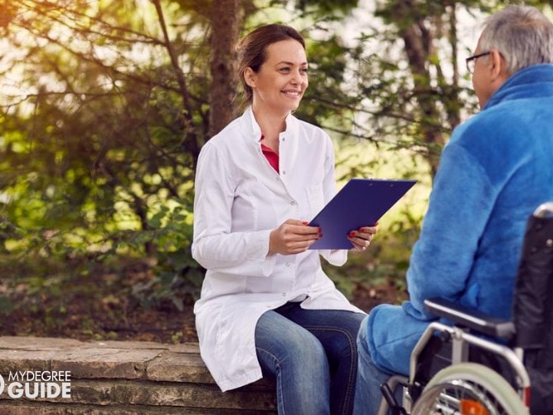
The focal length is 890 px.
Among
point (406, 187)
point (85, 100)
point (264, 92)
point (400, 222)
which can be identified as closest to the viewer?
point (406, 187)

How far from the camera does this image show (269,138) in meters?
3.41

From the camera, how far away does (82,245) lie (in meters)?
4.69

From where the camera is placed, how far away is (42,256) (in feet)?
16.3

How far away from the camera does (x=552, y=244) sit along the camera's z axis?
2114 millimetres

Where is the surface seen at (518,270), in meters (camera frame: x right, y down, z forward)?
(0.58, 0.15, 2.15)

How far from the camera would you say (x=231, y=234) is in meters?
3.12

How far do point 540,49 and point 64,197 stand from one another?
3329 mm

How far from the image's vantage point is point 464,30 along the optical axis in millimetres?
5740

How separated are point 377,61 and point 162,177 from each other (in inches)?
55.5

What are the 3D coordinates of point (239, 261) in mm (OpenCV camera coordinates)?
(-131, 188, 3131)

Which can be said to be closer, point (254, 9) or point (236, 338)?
point (236, 338)

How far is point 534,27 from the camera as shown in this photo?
7.72 feet

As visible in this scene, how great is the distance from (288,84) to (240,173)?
0.38 meters

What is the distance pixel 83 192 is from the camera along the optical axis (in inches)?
204

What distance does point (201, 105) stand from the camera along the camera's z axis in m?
5.04

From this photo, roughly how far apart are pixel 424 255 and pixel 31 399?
78.4 inches

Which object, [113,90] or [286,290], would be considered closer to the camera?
[286,290]

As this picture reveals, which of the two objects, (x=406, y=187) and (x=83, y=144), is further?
(x=83, y=144)

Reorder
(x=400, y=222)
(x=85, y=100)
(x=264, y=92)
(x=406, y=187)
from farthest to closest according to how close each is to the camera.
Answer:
(x=400, y=222), (x=85, y=100), (x=264, y=92), (x=406, y=187)

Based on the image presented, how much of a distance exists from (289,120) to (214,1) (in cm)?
146

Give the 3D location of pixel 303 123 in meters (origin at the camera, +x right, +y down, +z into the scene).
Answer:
(0.11, -0.33, 3.53)

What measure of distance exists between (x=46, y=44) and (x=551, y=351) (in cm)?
344
